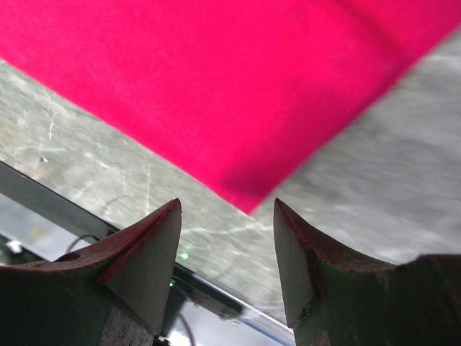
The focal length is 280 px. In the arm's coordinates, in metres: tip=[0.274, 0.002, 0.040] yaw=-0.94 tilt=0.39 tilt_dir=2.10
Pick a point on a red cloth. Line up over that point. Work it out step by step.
Red cloth: pixel (234, 88)
Going straight down, the gripper lands at: (244, 171)
Error right in the image ≈ -0.005 m
Error up in the image ≈ 0.054 m
Image right, in the arm's axes = (cos(yaw), sin(yaw)) = (cos(-0.94), sin(-0.94)) = (0.590, -0.808)
Image up, in the arm's axes = (-sin(yaw), cos(yaw)) = (0.808, 0.590)
Move = error right × image right + error up × image up = -0.005 × (0.590, -0.808) + 0.054 × (0.808, 0.590) = (0.041, 0.036) m
Target = tip + move = (0.274, 0.002) + (0.041, 0.036) = (0.315, 0.038) m
Distance to move = √(0.041² + 0.036²) = 0.055 m
Already lined up (within 0.02 m)? 0.055 ≥ 0.02, so no
